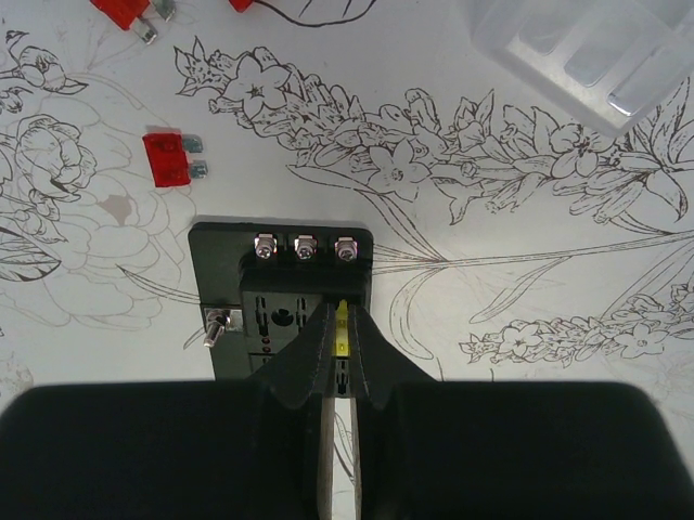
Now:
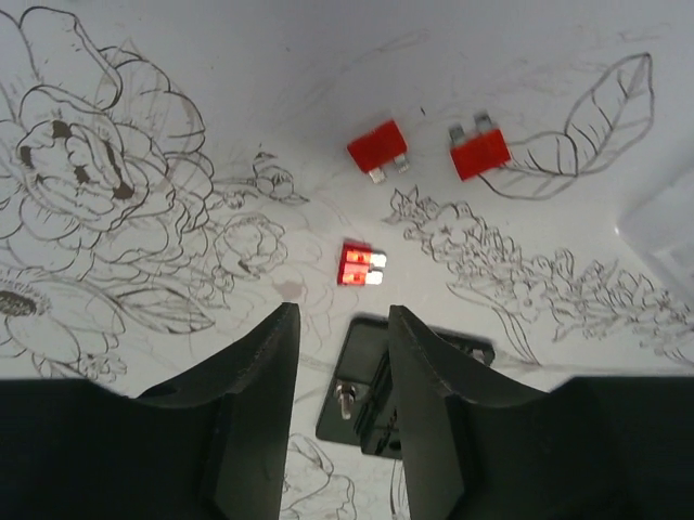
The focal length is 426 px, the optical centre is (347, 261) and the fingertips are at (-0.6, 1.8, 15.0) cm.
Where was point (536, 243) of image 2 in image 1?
[374, 86]
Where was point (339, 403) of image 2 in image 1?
[217, 338]
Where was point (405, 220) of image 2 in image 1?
[202, 87]
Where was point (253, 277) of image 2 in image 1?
[73, 197]
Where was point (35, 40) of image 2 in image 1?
out of view
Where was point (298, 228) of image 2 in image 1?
[92, 123]
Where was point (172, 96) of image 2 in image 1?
out of view
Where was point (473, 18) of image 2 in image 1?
out of view
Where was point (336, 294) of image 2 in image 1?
[167, 202]
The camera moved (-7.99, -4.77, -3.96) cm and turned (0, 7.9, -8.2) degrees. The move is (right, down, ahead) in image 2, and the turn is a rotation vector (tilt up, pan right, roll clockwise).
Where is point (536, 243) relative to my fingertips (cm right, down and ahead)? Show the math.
Match in image 1: (374, 86)
Lens distortion: small
With the camera's turn undone = (374, 86) rotated by (0, -7.9, 8.2) degrees = (340, 88)
Disparity in x = 340 - 536 = -196 px
Pixels from centre = 340 - 347 = -7 px
Depth = (focal length · move right - pixels from centre · move ahead) / disparity = (426 · (-7.99) - (-7) · (-3.96)) / (-196) = (-3403.74 - 27.72) / (-196) = -3431.46 / (-196) = 17.5 cm
Right of the camera = (x - centre x) · depth / focal length = (536 - 347) · 17.5 / 426 = 7.8 cm
Down from the camera = (y - centre y) · depth / focal length = (243 - 261) · 17.5 / 426 = -0.7 cm
Offset = (right, down, depth) - fingertips = (7.8, -0.7, 17.5) - (-0.6, 1.8, 15.0) = (8.4, -2.5, 2.5) cm
If I closed now, would that point be between the fingertips? no
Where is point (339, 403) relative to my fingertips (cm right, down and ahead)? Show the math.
Match in image 1: (217, 338)
Lens distortion: small
With the camera's turn undone = (217, 338) rotated by (0, -7.9, 8.2) degrees = (139, 318)
Disparity in x = 139 - 339 = -200 px
Pixels from centre = 139 - 347 = -208 px
Depth = (focal length · move right - pixels from centre · move ahead) / disparity = (426 · (-7.99) - (-208) · (-3.96)) / (-200) = (-3403.74 - 823.68) / (-200) = -4227.42 / (-200) = 21.1 cm
Right of the camera = (x - centre x) · depth / focal length = (339 - 347) · 21.1 / 426 = -0.4 cm
Down from the camera = (y - centre y) · depth / focal length = (403 - 261) · 21.1 / 426 = 7.0 cm
Offset = (right, down, depth) - fingertips = (-0.4, 7.0, 21.1) - (-0.6, 1.8, 15.0) = (0.2, 5.2, 6.1) cm
If I closed now, would that point be between the fingertips? no
